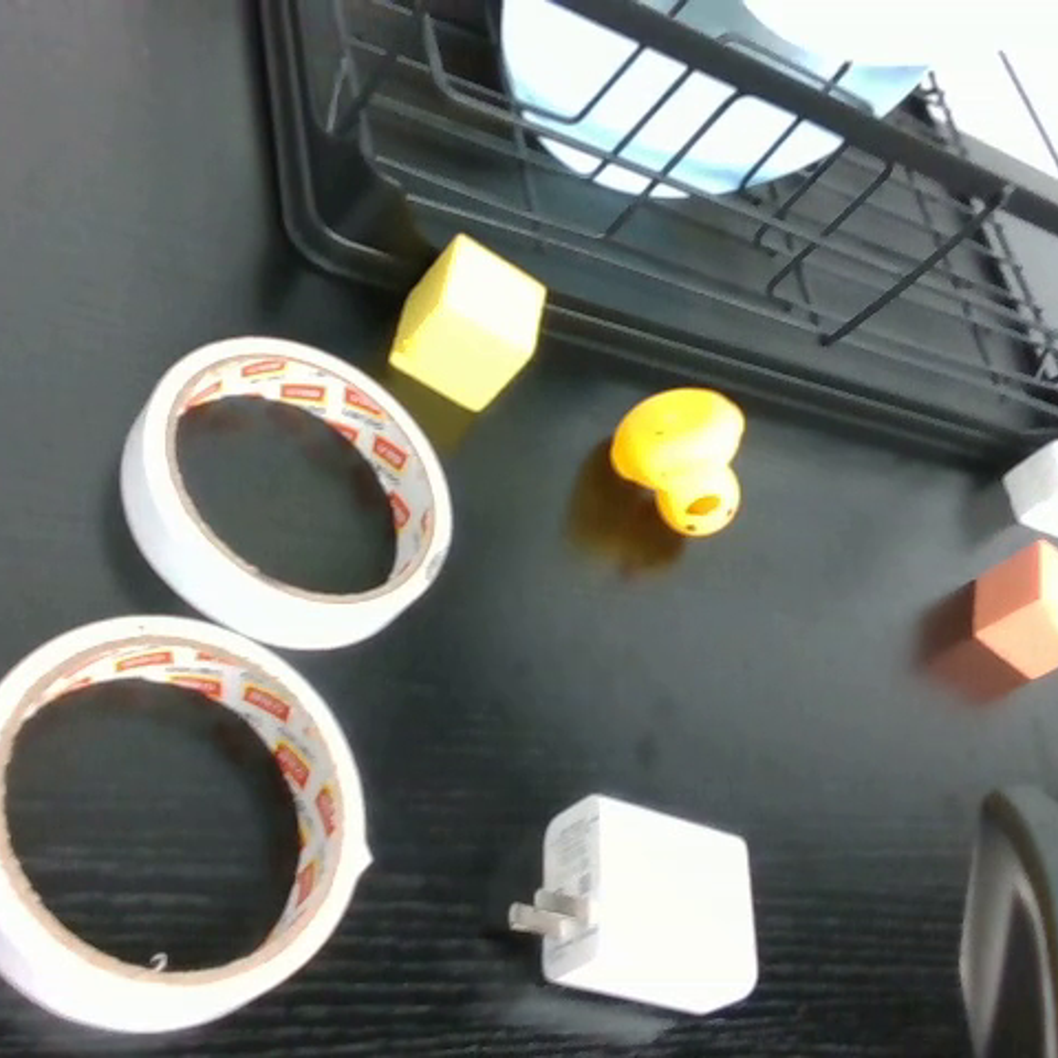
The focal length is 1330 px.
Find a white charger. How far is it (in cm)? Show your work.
Location: (649, 904)
Endpoints: (542, 880), (755, 938)
Apparent span = √((755 − 542)² + (938 − 880)²) = 221 px
Actual span ≈ 6.2 cm
Distance from the camera = focal length × actual span / apparent span = 1330 × 6.2 / 221 = 37.3 cm
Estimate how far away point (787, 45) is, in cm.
48.8
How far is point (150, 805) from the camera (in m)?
0.328
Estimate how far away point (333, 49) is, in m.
0.486
